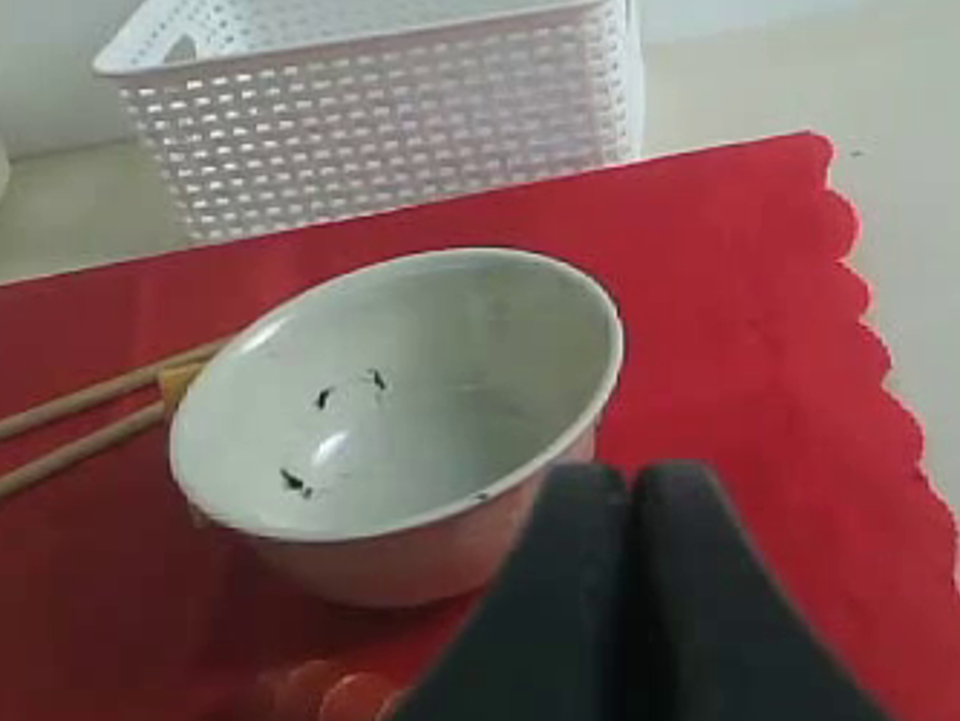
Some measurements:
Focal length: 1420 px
The distance separating the basket seen at (379, 67) from the fingertips is 44.1 centimetres.
